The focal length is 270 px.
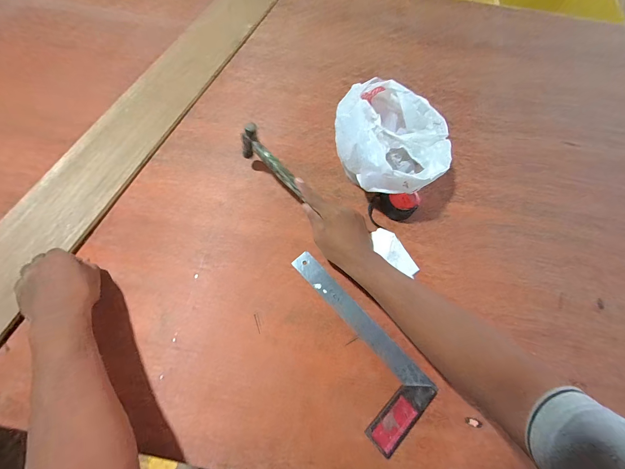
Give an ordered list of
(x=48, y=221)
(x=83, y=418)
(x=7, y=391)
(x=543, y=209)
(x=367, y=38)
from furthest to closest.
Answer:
1. (x=367, y=38)
2. (x=543, y=209)
3. (x=48, y=221)
4. (x=7, y=391)
5. (x=83, y=418)

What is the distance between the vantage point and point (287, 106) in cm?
62.9

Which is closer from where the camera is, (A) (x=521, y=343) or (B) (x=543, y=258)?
(A) (x=521, y=343)

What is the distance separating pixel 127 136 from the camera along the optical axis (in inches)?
22.19

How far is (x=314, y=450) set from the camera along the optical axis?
0.392 metres

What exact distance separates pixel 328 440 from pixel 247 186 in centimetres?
44.9

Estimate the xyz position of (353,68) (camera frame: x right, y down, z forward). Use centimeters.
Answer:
(10.5, -42.3, 69.5)

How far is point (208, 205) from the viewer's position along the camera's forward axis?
520 mm

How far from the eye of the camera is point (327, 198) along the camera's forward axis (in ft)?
1.779

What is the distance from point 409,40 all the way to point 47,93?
2.892ft

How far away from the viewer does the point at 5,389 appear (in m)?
0.402

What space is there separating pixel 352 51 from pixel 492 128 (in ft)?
1.310

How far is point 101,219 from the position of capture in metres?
0.498

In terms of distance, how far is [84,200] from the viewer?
50.0 cm

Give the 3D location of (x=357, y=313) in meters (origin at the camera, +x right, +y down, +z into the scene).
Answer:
(0.076, 0.133, 0.460)

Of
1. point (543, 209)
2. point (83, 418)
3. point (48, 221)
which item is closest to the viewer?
point (83, 418)

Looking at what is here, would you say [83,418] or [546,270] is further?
[546,270]

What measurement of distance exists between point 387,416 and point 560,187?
1.855ft

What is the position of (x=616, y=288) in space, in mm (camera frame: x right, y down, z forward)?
(561, 100, 505)

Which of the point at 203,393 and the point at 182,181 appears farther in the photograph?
the point at 182,181

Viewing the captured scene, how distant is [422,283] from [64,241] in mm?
625

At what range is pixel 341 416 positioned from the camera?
41.2cm

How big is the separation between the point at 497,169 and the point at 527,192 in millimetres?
76
